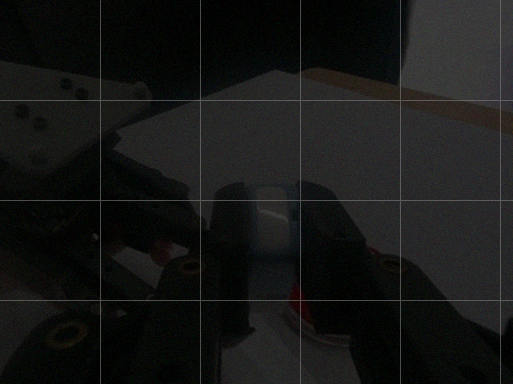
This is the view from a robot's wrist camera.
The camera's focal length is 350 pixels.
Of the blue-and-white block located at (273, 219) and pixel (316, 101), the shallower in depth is the blue-and-white block located at (273, 219).
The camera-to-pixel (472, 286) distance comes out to 23.7 centimeters.
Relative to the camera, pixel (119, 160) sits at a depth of 17.8 centimeters.
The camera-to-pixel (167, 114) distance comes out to 52.7 centimeters.
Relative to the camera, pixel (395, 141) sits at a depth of 39.4 centimeters.
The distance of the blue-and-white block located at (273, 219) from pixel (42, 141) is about 7.7 centimeters.
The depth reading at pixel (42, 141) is 10.7 centimeters.
